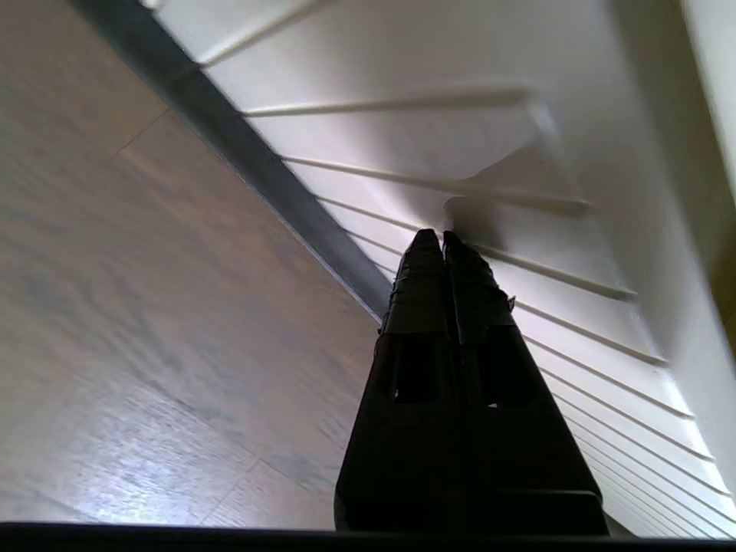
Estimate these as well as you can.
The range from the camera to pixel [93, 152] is 41.1cm.
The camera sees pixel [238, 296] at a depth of 49.9cm.
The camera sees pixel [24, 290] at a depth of 41.4cm.
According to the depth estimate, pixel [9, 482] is 44.6cm from the camera.
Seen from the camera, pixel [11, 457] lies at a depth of 44.2cm.
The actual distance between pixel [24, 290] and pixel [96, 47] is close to 20.3cm.
